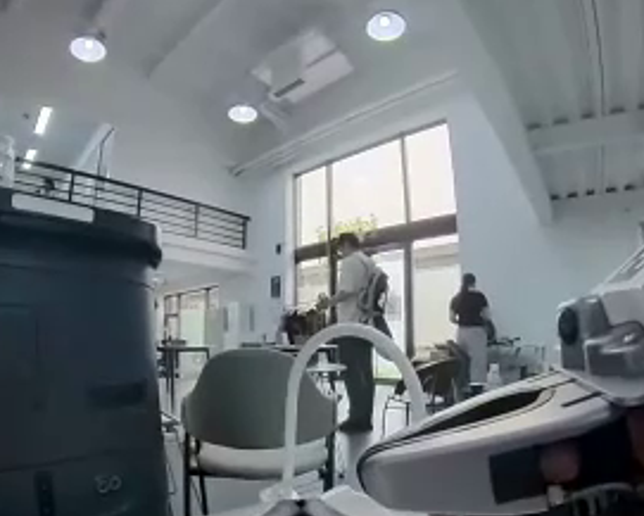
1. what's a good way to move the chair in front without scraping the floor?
grip it firmly by the frame and lift it clear of the floor before moving it.
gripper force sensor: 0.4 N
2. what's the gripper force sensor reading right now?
it's reading 0.4 N.
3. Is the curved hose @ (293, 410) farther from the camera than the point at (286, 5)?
nope
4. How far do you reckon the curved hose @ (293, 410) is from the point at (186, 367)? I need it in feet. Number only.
18.8
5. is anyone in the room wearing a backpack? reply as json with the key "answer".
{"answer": "yes"}
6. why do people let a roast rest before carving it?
resting helps the meat hold on to its juices when it's cut.
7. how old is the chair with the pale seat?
i can't tell how old the chair is from a photo.
